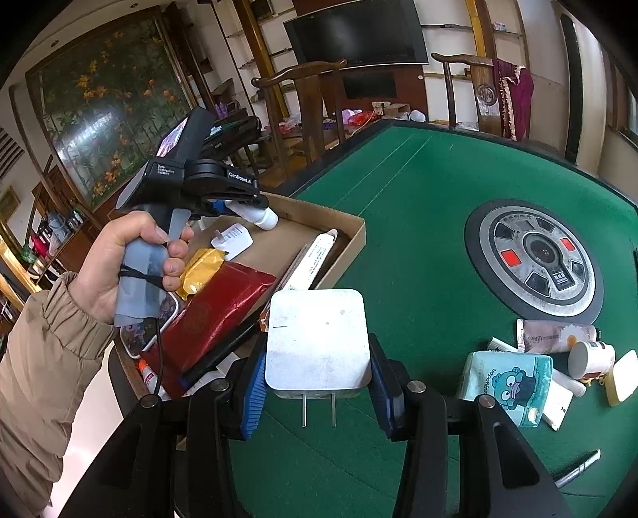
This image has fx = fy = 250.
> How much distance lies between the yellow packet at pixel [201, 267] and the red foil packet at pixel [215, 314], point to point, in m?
0.080 m
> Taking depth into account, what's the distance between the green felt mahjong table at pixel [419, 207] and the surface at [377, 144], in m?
0.289 m
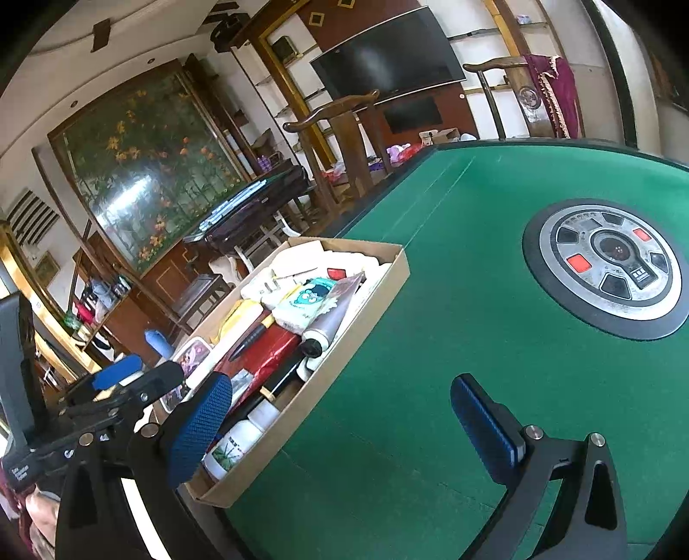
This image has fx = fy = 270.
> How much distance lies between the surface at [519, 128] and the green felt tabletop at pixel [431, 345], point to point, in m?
2.276 m
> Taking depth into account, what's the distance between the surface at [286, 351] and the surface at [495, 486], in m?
0.211 m
